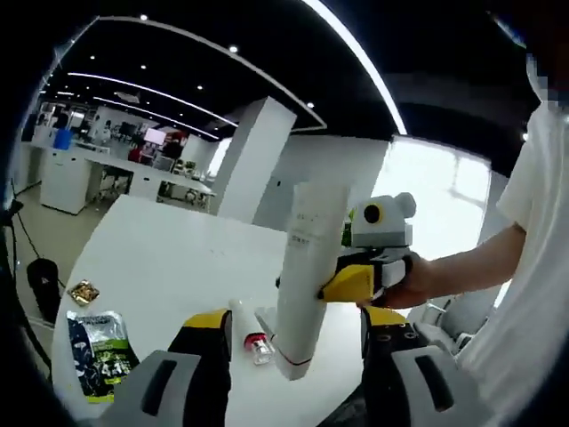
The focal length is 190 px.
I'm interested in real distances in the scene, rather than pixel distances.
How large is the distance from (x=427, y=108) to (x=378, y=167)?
1.256 m

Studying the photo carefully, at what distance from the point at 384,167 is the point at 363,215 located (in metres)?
2.829

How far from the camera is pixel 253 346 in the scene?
26.9cm

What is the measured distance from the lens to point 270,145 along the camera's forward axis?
2.835m

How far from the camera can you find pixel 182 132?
14.967 ft

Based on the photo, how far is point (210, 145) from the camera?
206.58 inches

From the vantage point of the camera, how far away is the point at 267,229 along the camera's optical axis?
139.4cm

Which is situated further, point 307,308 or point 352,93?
point 352,93

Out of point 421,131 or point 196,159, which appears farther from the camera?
point 196,159

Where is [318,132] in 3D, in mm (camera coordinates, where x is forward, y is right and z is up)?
(3450, 507, 1844)

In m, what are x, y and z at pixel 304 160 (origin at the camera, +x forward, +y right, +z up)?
(3.495, 0.212, 1.239)

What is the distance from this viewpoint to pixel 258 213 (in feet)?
12.752

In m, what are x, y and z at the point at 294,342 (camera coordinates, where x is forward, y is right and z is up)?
(0.126, 0.001, -0.093)

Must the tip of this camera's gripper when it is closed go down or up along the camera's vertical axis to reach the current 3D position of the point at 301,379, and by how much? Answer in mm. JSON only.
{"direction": "down", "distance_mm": 219}

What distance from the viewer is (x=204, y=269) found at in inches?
19.30

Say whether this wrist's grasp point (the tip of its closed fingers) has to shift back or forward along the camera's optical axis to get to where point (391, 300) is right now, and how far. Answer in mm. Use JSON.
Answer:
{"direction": "forward", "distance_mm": 88}

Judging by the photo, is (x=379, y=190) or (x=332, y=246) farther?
(x=379, y=190)

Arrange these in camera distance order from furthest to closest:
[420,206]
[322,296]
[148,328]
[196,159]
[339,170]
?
1. [196,159]
2. [339,170]
3. [420,206]
4. [148,328]
5. [322,296]

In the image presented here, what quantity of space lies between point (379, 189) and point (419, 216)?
0.743 m

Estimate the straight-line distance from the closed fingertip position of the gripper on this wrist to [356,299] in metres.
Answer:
0.047

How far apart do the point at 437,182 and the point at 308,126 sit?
260.5 centimetres

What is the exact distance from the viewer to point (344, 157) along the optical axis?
3.010m

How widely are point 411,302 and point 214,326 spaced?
0.245 meters

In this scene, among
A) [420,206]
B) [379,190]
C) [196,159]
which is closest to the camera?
[420,206]

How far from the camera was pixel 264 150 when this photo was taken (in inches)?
110.22

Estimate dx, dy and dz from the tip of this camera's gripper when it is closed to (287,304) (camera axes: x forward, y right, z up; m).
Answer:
(0.006, -0.002, -0.009)

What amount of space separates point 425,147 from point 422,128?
318mm
